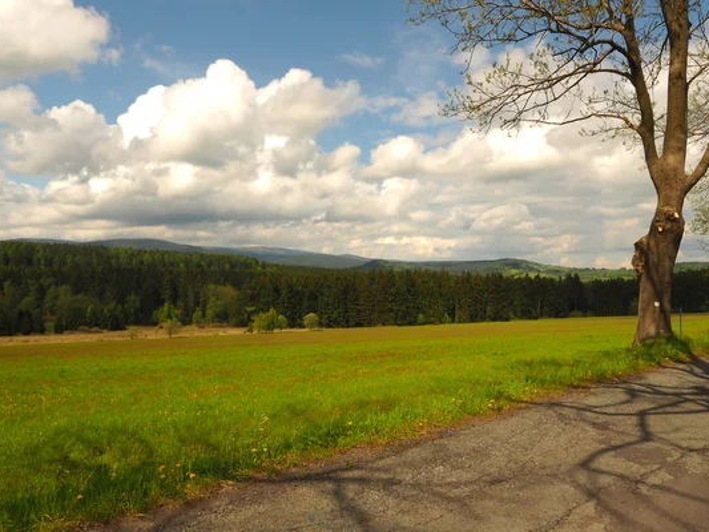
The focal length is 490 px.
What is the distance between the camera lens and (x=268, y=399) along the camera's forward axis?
432 inches

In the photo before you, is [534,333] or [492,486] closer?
[492,486]

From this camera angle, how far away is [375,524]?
404cm

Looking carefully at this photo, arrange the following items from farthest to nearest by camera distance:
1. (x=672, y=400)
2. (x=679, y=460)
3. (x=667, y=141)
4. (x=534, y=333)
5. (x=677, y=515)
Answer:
(x=534, y=333)
(x=667, y=141)
(x=672, y=400)
(x=679, y=460)
(x=677, y=515)

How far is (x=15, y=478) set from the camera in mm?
5810

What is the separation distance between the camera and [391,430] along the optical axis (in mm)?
6964

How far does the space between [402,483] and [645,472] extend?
2550 millimetres

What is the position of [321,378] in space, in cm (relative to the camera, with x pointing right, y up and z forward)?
(-123, -415, 1804)

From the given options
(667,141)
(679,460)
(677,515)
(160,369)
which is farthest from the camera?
(160,369)

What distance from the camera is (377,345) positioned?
46.6 meters

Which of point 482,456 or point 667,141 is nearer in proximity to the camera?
point 482,456

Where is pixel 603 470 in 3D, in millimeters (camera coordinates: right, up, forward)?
(2627, -2160, 5193)

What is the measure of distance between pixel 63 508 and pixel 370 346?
134 feet

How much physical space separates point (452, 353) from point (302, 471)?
83.2ft

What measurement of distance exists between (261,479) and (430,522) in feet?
6.52

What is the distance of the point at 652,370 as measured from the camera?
11.5 metres

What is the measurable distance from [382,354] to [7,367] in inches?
1134

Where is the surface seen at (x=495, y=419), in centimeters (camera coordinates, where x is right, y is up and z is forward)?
(216, -236, 753)

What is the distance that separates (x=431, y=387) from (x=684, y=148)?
9.88m

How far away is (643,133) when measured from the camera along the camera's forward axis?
14397mm

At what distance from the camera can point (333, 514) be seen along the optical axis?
4.25m

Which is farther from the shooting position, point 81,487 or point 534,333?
point 534,333

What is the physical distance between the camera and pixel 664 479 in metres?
4.93
